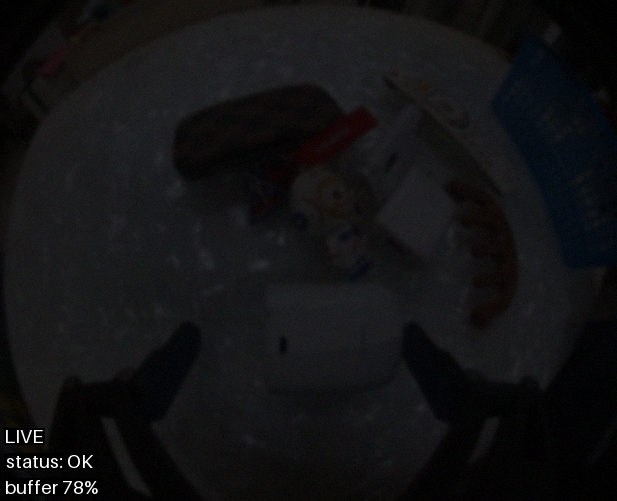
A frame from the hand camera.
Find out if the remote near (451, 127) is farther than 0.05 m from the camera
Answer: yes
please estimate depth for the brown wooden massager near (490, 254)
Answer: 0.123 m
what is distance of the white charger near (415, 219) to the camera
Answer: 0.110 m
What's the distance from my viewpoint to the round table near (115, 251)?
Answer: 0.125 m
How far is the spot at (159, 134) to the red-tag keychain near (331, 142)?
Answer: 0.138 m
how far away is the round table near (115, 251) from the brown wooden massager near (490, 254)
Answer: 0.255 m
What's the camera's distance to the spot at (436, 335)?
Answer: 0.124 m
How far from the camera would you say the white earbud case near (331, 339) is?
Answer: 0.091 m
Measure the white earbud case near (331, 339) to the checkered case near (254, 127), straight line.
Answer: 0.115 m
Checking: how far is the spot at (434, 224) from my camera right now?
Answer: 0.111 m
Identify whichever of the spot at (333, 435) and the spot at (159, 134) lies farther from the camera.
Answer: the spot at (159, 134)
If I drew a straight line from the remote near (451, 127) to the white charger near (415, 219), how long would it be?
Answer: 0.094 m
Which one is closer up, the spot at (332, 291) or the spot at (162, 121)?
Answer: the spot at (332, 291)
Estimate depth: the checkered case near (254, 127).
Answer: 0.117 m
